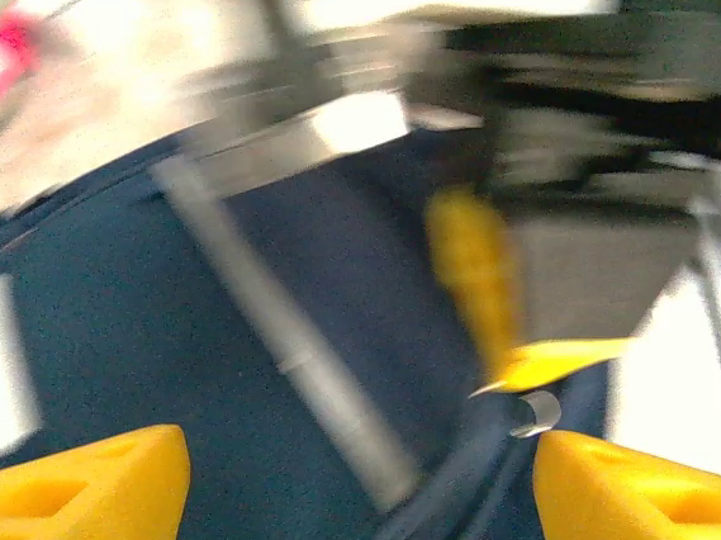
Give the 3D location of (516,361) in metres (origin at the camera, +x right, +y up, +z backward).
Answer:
(0.043, -0.025, -0.136)

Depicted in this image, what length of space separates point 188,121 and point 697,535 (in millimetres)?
428

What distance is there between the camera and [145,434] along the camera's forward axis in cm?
8.6

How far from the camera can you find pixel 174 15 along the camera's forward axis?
1.657ft

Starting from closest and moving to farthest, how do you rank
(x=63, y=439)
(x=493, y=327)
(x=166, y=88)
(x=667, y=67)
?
(x=667, y=67) < (x=493, y=327) < (x=63, y=439) < (x=166, y=88)

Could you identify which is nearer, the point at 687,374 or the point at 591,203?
the point at 591,203

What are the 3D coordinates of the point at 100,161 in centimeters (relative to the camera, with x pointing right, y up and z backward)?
(-21.6, 9.0, -41.0)

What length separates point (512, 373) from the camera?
0.467 feet

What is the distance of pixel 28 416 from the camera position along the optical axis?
20.0 cm

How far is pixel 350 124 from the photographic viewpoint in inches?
3.71

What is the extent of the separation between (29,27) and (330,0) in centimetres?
57.6

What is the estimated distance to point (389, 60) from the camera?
0.301 feet

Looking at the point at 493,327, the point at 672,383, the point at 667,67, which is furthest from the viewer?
the point at 672,383

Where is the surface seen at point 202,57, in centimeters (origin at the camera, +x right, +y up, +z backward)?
(-14.6, 19.5, -45.7)

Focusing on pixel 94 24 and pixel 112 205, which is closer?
pixel 112 205

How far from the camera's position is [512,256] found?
118 millimetres

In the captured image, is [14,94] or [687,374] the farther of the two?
[14,94]

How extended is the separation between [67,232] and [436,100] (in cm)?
20.5

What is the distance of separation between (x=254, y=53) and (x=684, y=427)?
0.245m

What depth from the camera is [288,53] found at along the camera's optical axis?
0.087 meters

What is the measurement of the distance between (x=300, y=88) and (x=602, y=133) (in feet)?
0.219

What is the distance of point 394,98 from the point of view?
95mm

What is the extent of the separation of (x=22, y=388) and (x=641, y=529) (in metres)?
0.231
